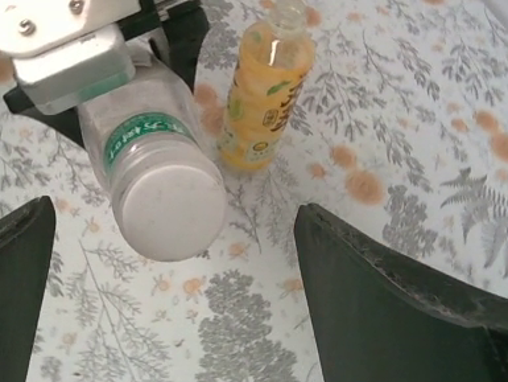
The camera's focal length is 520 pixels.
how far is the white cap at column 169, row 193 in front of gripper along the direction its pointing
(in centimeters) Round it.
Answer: 2
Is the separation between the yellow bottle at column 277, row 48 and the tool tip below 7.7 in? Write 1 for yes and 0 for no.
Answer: 0
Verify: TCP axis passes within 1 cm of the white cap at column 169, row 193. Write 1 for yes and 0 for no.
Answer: 0
